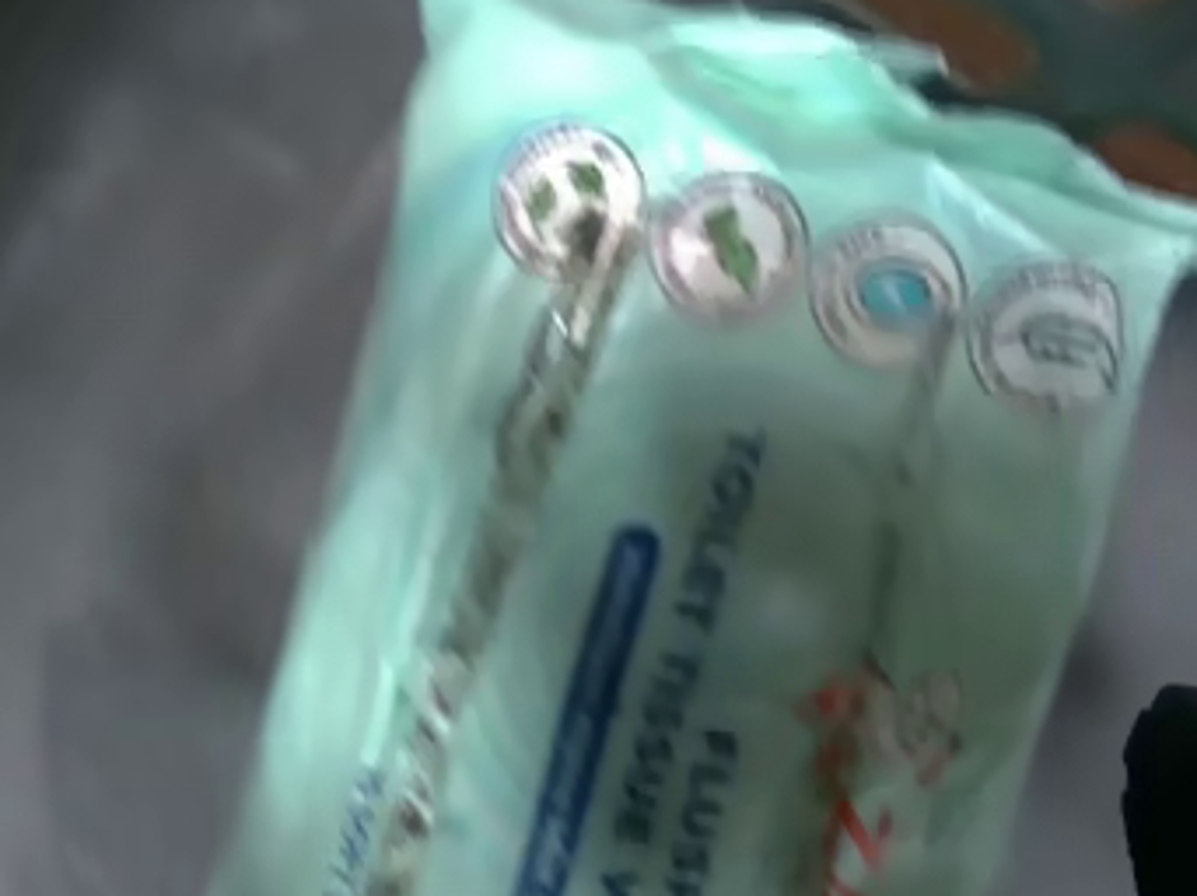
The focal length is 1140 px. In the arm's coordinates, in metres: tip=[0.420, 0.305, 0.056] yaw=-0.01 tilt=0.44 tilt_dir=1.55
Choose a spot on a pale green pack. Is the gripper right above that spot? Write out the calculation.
Pale green pack: pixel (764, 323)
Going straight down, the gripper lands at: (526, 718)
Error right in the picture ≈ 0.021 m
Error up in the picture ≈ 0.037 m
Picture right, in the arm's axes = (cos(yaw), sin(yaw)) = (cos(-0.01), sin(-0.01)) = (1.000, -0.010)
Picture up, in the arm's axes = (-sin(yaw), cos(yaw)) = (0.010, 1.000)
Move = error right · picture right + error up · picture up = 0.021 · (1.000, -0.010) + 0.037 · (0.010, 1.000) = (0.021, 0.037) m
Goal = tip + move = (0.420, 0.305) + (0.021, 0.037) = (0.441, 0.342) m
Length of the move = √(0.021² + 0.037²) = 0.043 m
Lined up (within 0.02 m)? 0.043 ≥ 0.02, so no
